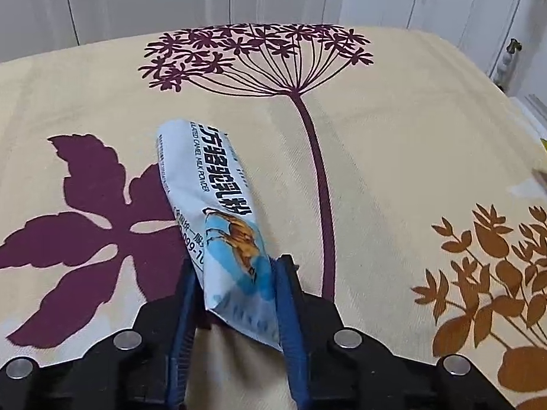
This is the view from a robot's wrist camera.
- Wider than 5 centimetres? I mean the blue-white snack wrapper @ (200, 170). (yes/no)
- no
